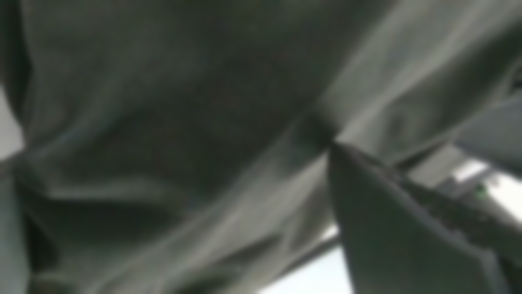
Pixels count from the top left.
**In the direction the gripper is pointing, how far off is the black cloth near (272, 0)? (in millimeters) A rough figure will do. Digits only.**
9

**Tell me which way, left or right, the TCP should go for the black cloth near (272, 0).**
right

